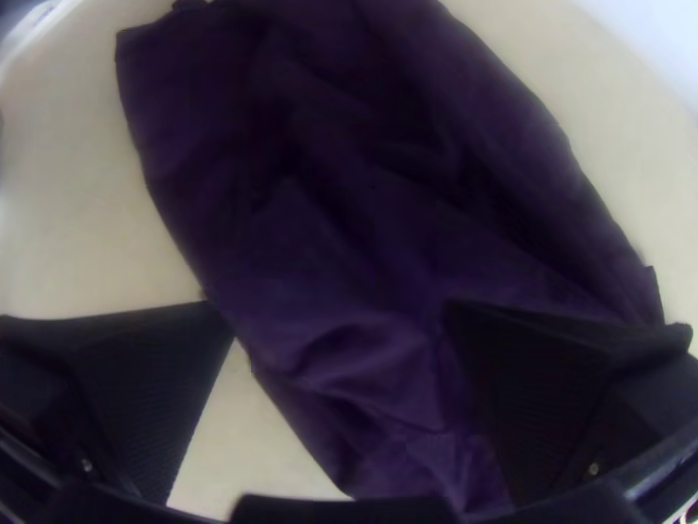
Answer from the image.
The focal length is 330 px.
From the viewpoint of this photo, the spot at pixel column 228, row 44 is 7 in away.
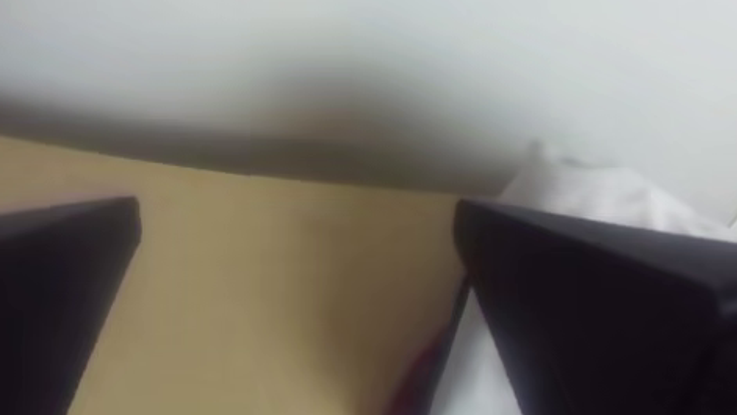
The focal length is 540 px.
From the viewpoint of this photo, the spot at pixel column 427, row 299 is 14 in away.
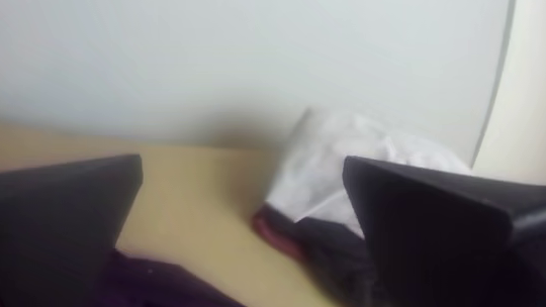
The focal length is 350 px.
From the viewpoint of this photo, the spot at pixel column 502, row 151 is 32 in away.
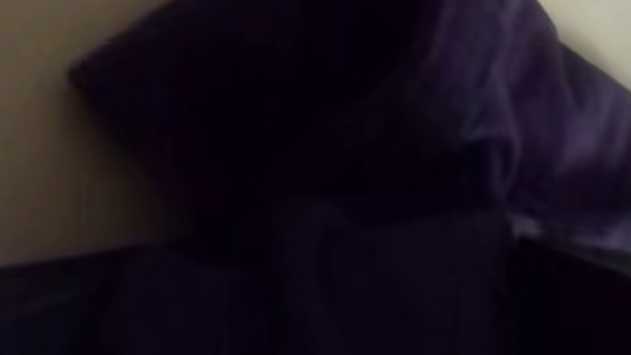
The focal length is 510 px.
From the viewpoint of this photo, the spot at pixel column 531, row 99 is 6 in away.
